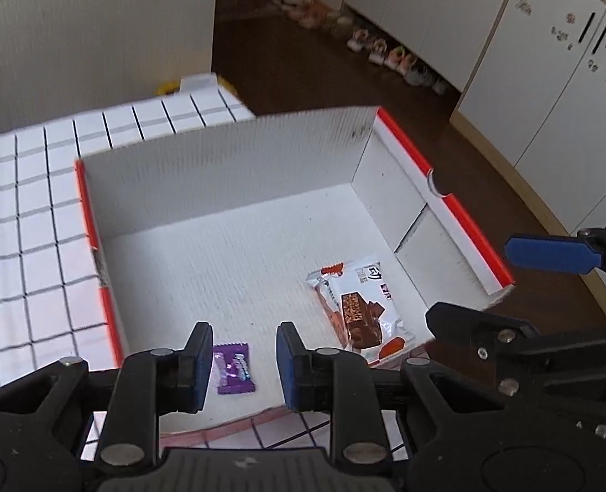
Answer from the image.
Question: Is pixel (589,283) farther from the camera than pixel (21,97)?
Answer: yes

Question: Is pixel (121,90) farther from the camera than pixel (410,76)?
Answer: no

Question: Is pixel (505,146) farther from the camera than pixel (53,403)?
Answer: yes

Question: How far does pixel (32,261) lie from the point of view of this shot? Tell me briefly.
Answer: Looks like 32.7 cm.

